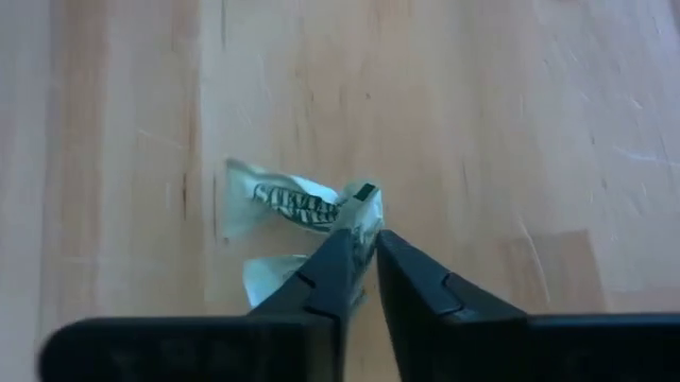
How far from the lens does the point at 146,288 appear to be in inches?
5.19

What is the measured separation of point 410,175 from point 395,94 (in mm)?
32

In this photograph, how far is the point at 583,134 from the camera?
11.9 cm

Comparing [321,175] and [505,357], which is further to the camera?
[321,175]

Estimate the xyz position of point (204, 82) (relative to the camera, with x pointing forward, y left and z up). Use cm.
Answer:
(14.5, 5.6, 4.5)

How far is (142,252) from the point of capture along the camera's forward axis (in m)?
0.135

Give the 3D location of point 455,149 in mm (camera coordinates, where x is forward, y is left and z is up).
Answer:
(124, -42, 14)

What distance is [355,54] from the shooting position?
137 millimetres

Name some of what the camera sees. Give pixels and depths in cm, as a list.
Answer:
- packet (364, 204): 10.8 cm

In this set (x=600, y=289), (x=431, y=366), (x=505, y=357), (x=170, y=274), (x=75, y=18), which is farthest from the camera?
(x=75, y=18)

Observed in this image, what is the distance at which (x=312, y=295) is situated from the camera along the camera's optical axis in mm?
65

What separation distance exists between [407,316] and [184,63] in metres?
0.136

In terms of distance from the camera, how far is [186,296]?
0.423 ft

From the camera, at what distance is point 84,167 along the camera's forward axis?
0.146 meters

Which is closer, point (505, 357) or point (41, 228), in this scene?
point (505, 357)

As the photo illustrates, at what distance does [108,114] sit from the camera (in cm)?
14.9

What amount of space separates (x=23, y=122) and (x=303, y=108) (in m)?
0.129

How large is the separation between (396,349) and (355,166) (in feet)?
0.212
